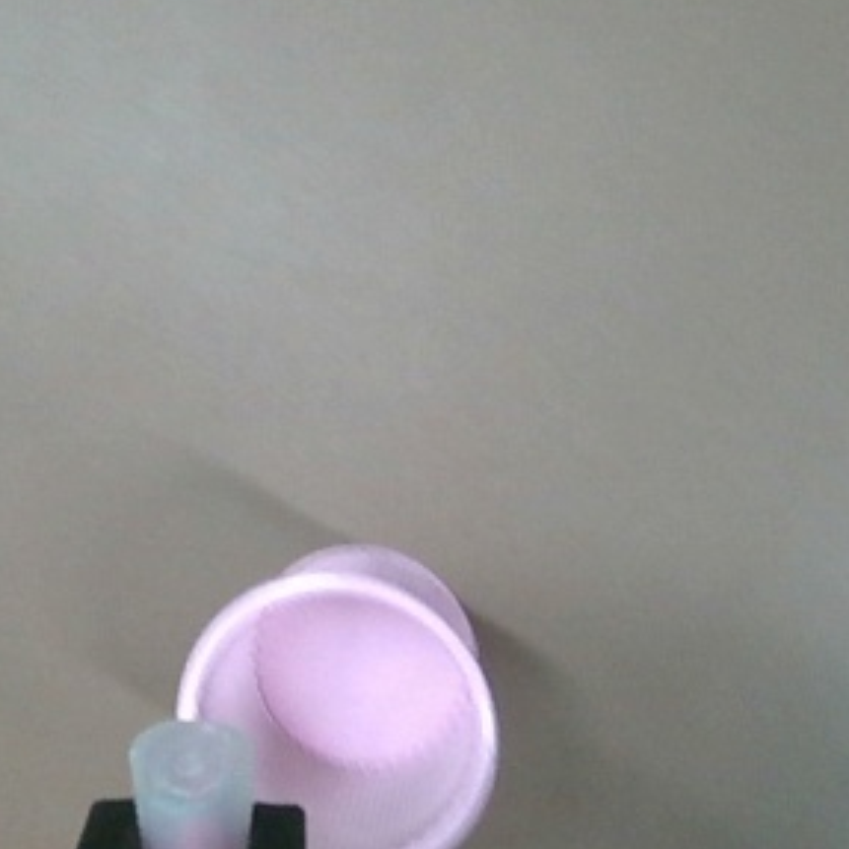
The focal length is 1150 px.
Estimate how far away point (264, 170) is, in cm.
40.9
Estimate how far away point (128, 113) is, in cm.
41.6
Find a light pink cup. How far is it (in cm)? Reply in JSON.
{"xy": [338, 664], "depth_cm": 41.2}
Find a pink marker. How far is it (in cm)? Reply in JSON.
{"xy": [187, 761], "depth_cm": 14.8}
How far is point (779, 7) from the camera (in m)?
0.376
